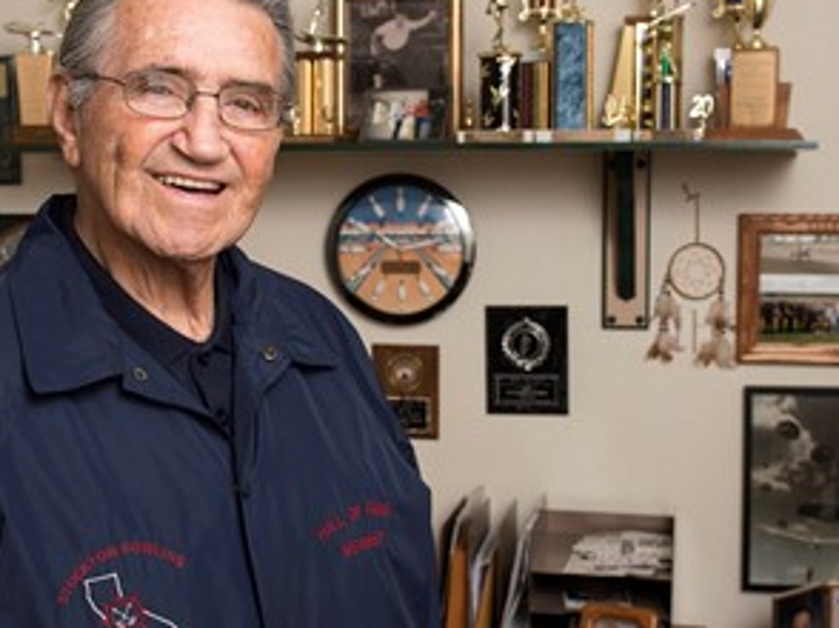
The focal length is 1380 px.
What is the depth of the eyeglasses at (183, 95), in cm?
105.8
